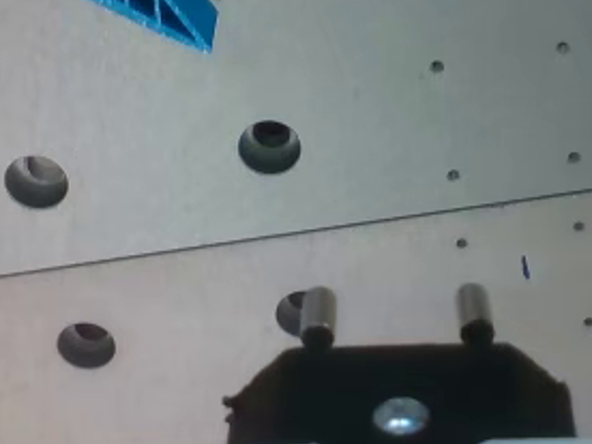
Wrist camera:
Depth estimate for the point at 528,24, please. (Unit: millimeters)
Roughly 360mm from the viewpoint.
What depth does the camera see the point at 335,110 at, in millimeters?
Depth: 375mm.
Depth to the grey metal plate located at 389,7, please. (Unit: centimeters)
It's about 35.8cm away.
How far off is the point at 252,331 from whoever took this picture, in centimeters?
It's about 41.6cm away.
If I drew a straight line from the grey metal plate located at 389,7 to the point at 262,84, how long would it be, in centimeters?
Straight line: 4.3cm.
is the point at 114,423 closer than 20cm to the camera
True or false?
False.
